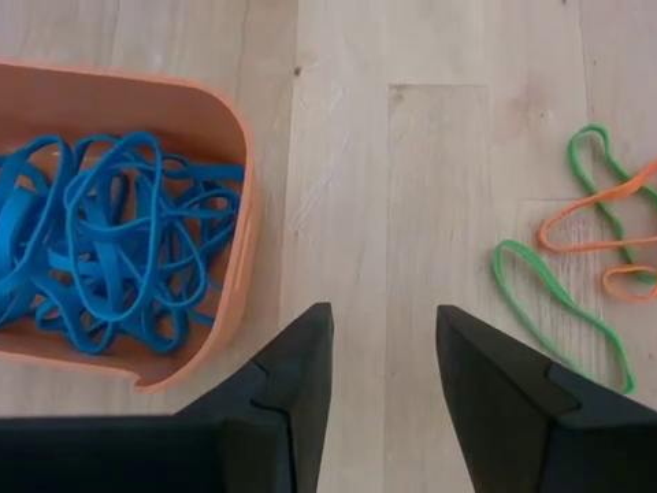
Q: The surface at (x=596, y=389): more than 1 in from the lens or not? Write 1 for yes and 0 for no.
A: 1
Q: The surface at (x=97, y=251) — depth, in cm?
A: ~16.5 cm.
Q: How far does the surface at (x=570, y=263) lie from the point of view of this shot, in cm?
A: ~19.1 cm.
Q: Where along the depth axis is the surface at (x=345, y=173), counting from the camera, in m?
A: ~0.206 m.
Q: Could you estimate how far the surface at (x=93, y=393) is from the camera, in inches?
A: ~7.6 in.
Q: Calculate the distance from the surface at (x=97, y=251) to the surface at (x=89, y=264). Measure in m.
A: ~0.006 m.
